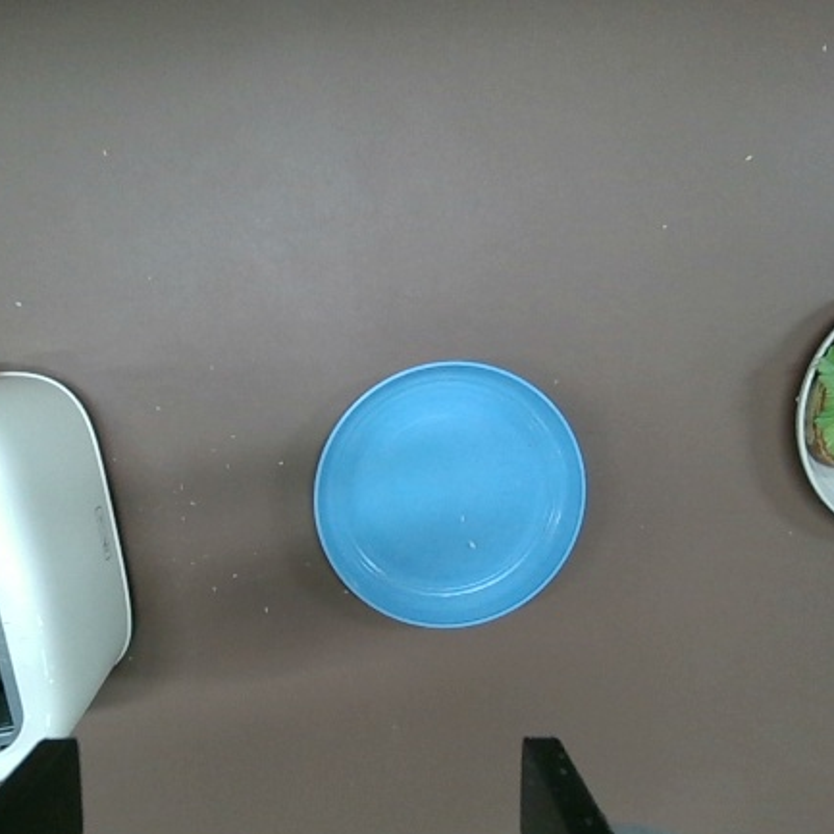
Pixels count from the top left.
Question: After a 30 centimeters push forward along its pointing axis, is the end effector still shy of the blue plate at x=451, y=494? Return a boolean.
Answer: True

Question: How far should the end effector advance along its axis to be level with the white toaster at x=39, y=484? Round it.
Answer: About 26 centimeters, forward only.

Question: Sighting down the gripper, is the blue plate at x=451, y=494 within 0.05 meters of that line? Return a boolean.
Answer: False

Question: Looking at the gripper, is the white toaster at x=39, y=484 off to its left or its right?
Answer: Confirmed: left.

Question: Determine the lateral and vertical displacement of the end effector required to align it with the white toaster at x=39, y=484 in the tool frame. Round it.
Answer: Move 17 centimeters left and 3 centimeters up.

